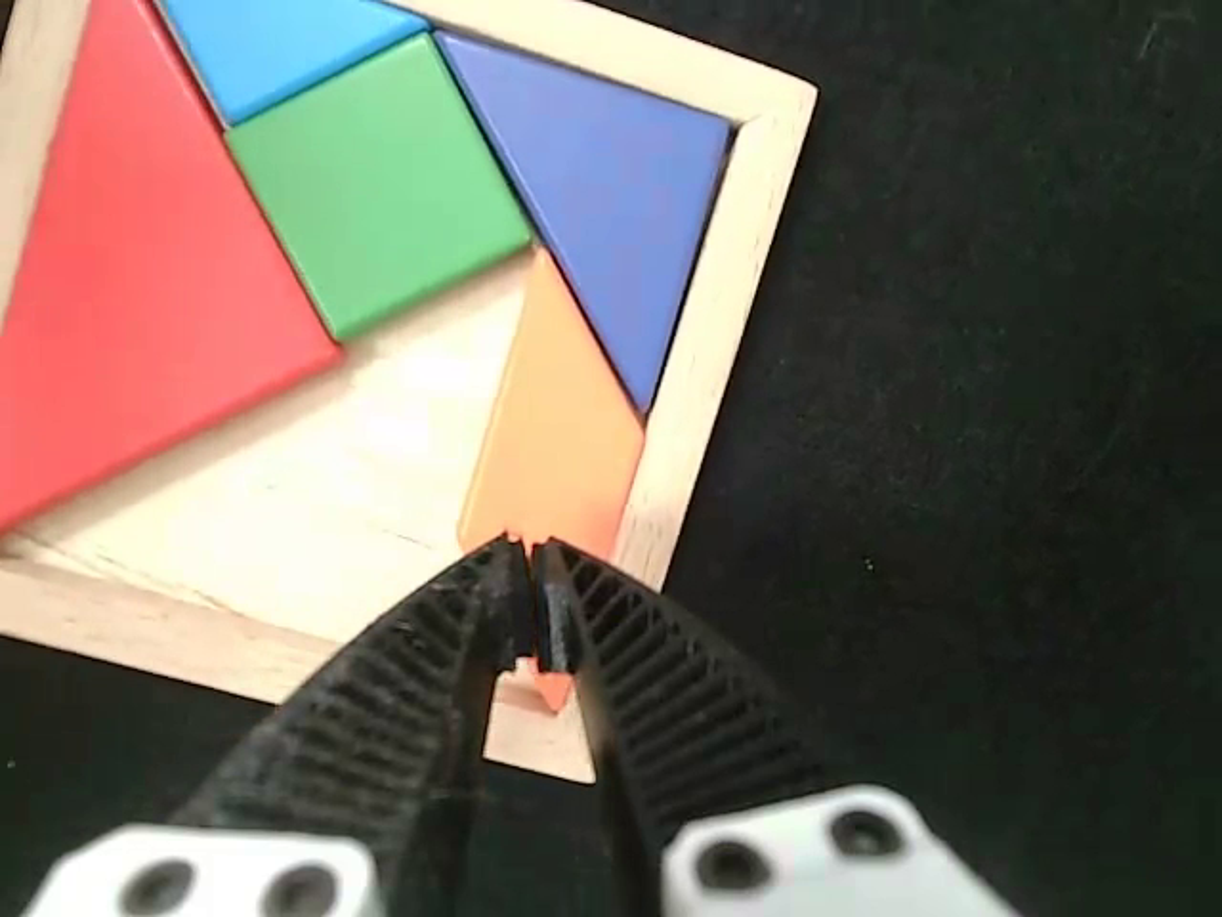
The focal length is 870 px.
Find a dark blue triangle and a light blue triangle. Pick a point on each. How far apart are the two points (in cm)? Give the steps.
Dark blue triangle: pixel (602, 182), depth ≈ 14.1 cm
Light blue triangle: pixel (289, 46), depth ≈ 13.7 cm
Gap in the image plane ≈ 5.3 cm
Depth gap = 14.1 - 13.7 = 0.4 cm
Total distance = sqrt(gap in the image plane^2 + depth gap^2) = sqrt(5.3^2 + 0.4^2) = 5.3 cm
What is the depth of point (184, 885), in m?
0.07
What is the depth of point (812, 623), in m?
0.15
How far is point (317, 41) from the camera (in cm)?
13.7
